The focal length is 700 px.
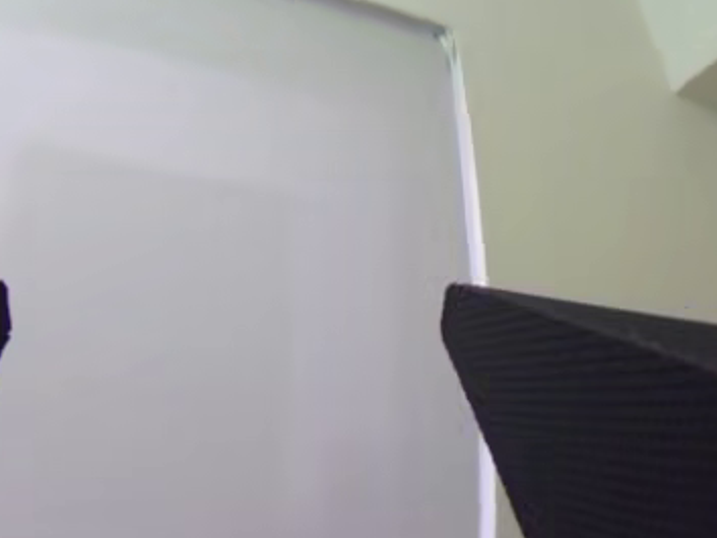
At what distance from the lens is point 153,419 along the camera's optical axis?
2.226ft

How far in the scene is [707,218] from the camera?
1250mm

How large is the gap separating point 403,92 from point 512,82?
0.233m

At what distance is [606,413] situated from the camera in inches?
2.85

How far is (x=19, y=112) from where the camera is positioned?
699mm

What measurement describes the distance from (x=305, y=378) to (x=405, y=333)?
0.144m

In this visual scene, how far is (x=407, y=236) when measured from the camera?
896 millimetres

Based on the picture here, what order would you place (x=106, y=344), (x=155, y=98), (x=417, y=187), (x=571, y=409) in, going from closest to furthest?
(x=571, y=409) → (x=106, y=344) → (x=155, y=98) → (x=417, y=187)

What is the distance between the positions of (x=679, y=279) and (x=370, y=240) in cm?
62.0

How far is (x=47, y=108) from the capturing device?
718 millimetres

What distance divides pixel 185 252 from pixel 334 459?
284 mm

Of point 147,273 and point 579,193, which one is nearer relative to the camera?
point 147,273

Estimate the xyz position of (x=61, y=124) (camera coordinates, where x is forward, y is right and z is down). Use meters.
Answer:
(0.721, -0.331, -0.156)

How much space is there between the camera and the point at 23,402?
24.36 inches

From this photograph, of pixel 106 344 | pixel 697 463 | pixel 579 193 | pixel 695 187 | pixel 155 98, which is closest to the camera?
pixel 697 463

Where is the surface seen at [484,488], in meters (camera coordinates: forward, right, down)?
(0.835, 0.162, 0.276)

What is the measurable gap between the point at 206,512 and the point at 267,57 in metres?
0.574

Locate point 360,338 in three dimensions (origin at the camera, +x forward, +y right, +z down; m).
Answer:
(0.821, 0.004, 0.081)

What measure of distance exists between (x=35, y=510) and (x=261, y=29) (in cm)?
66.4

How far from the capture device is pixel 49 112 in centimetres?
71.7

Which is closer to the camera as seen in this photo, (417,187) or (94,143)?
(94,143)

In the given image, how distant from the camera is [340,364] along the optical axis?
2.619ft

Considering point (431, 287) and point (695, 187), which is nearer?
point (431, 287)
